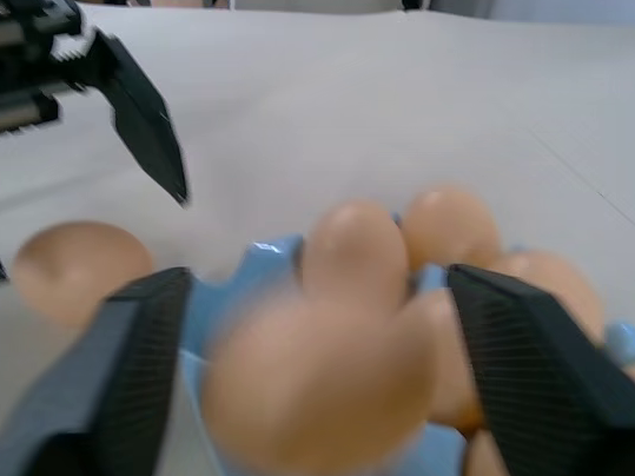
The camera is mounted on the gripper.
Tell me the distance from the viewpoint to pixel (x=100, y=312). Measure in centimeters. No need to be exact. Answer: 7 cm
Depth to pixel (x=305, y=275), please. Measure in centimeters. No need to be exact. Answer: 19 cm
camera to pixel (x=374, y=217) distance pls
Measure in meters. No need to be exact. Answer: 0.19 m
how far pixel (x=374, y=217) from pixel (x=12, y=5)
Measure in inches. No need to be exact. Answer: 6 in
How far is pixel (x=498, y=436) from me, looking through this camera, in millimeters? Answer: 80 mm
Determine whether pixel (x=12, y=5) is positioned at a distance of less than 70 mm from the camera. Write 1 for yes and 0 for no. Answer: 0
